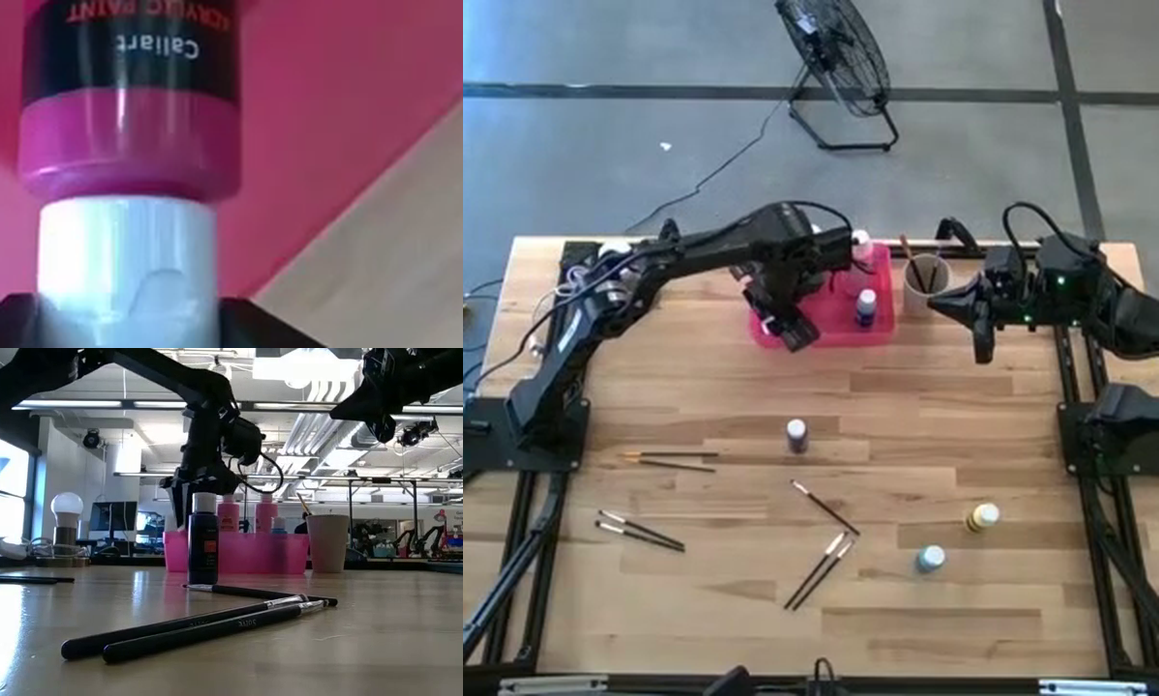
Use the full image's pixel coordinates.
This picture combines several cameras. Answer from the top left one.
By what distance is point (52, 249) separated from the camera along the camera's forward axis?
0.097 meters

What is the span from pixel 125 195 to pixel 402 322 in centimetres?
13.2

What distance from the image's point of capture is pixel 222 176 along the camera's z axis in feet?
0.335

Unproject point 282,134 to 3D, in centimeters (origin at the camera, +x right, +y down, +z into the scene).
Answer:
(1.1, -0.9, 17.5)

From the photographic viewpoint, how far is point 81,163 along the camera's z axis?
9.5 cm

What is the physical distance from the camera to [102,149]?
9.4cm

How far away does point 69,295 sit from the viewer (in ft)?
0.309

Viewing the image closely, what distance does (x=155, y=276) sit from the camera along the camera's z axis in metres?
0.096

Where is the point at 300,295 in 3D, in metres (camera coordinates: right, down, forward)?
(0.017, 0.033, 0.199)

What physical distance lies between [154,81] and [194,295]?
0.029 meters

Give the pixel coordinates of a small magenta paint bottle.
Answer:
[138,14]

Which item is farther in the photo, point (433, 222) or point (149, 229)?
point (433, 222)

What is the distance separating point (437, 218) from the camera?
193 millimetres

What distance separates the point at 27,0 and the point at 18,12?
51 millimetres

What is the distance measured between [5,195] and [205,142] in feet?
0.281

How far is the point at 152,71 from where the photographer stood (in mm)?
97

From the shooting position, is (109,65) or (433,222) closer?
(109,65)
